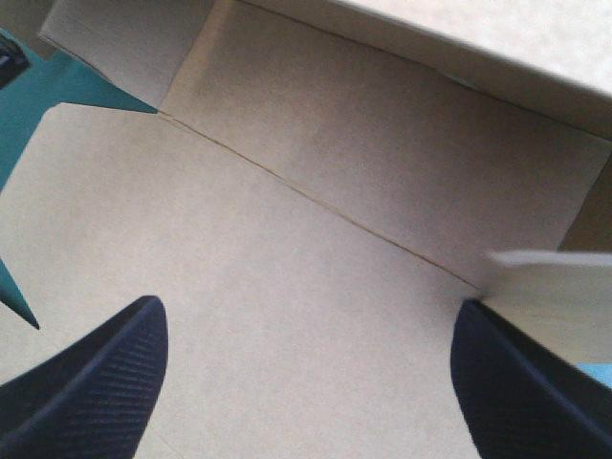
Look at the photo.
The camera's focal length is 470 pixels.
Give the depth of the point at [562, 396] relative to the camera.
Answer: I'd estimate 7.8 cm.
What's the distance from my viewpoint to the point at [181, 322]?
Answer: I'd say 31.5 cm.
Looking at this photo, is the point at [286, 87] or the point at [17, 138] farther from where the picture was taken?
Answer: The more distant is the point at [17, 138].
